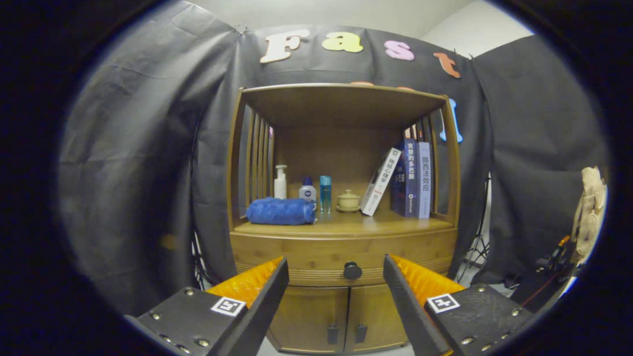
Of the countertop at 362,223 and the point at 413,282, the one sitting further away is the countertop at 362,223.
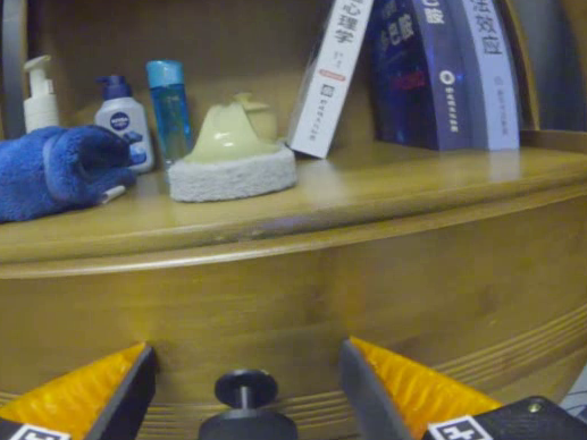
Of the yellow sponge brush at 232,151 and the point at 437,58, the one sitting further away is the point at 437,58.
